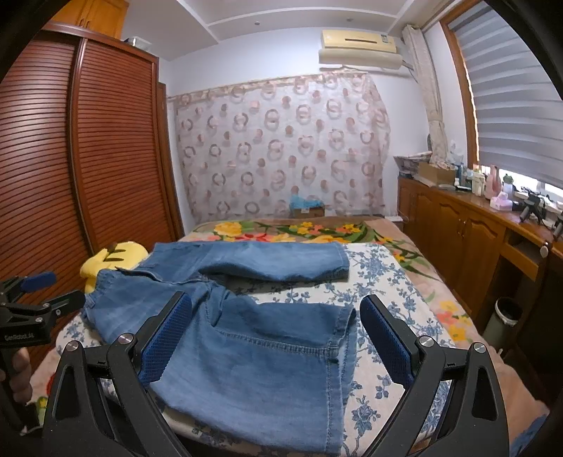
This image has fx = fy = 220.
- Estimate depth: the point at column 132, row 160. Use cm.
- 103 cm
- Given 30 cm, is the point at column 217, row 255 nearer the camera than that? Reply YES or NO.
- NO
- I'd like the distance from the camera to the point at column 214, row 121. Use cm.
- 206 cm
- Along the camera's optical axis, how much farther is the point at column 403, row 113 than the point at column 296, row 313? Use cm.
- 148 cm
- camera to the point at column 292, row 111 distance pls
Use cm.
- 195 cm
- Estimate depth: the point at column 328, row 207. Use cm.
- 224 cm
